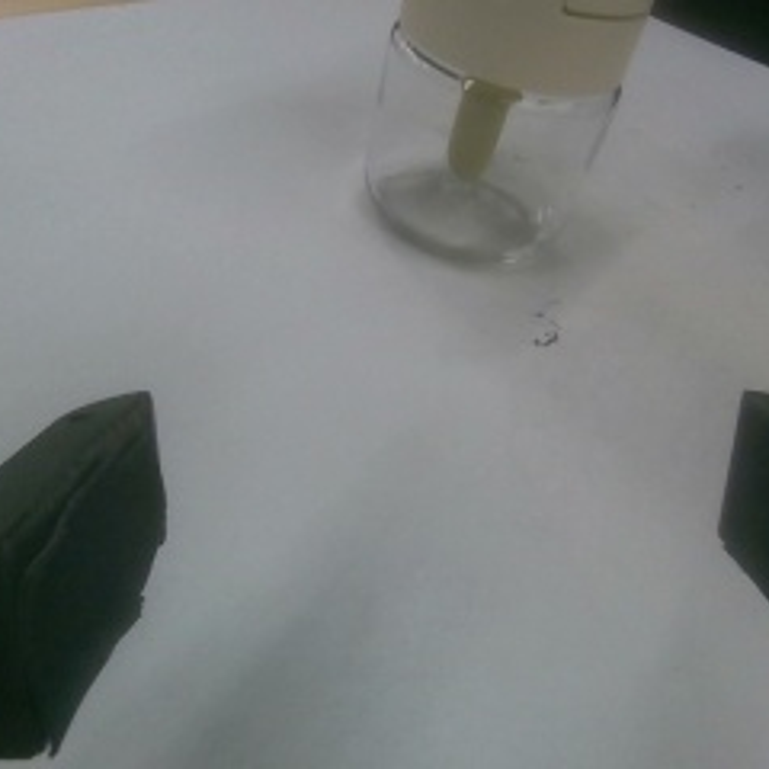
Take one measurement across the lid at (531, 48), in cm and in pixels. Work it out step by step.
Real span ~ 6.8 cm
Opposite edges: (418, 48), (632, 48)
Span in pixels = 632 - 418 = 214 px
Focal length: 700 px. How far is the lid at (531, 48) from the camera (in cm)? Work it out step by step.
Distance from the camera = focal length * real span / span in pixels = 700 * 6.8 / 214 = 22.2 cm
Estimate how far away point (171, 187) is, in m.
0.272
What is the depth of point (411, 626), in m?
0.164
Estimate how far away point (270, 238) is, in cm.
26.1
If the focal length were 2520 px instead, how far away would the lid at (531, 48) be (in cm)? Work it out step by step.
Distance from the camera = focal length * real span / span in pixels = 2520 * 6.8 / 214 = 80.1 cm
